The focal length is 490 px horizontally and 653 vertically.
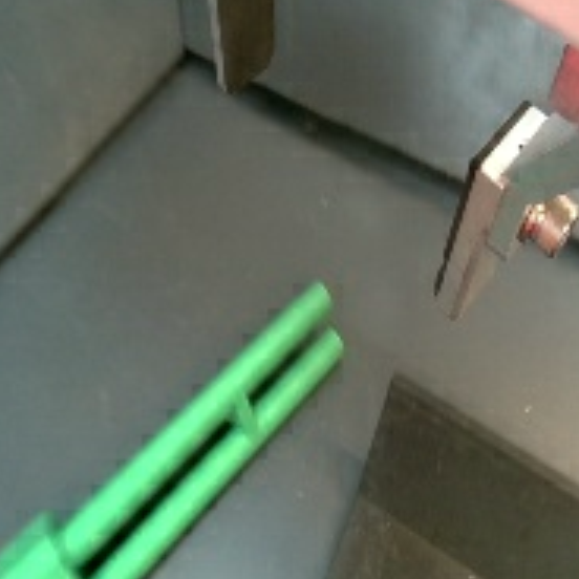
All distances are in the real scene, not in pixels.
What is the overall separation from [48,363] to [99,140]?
0.11 m

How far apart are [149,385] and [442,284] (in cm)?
15.0

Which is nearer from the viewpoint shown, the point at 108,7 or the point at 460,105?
the point at 460,105

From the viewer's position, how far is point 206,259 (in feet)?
0.87

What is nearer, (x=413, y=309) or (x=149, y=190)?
(x=413, y=309)

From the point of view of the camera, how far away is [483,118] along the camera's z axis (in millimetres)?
268

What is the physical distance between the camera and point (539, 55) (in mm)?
255

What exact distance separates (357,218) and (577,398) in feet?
0.42

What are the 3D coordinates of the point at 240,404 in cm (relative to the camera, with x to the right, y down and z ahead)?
(-1.9, 3.4, 20.1)

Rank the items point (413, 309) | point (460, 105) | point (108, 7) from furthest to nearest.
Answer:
point (108, 7)
point (460, 105)
point (413, 309)

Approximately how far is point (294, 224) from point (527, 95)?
0.14m

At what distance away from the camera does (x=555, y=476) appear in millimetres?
172

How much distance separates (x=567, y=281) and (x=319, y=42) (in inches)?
6.98

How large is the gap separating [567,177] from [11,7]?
28.9 cm

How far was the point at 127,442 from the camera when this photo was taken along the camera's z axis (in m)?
0.22

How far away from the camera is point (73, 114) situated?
0.29 m

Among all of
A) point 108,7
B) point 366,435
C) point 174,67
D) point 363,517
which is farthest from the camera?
point 174,67

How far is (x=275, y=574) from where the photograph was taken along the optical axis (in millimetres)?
195

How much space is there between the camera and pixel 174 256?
0.877 feet

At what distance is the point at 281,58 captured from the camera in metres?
0.31

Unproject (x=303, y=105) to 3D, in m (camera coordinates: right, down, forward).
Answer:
(0.009, -0.089, 0.313)

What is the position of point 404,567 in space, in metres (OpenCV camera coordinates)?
(0.044, 0.079, 0.188)

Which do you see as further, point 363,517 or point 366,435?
point 366,435
